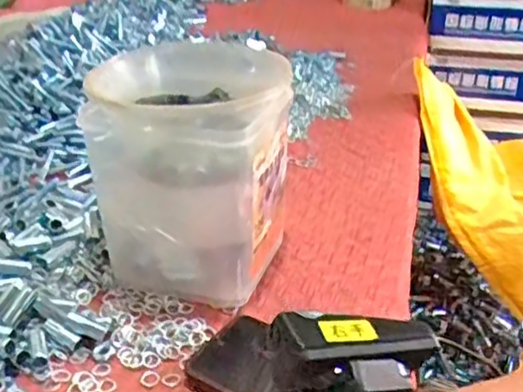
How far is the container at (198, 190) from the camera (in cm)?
57.5
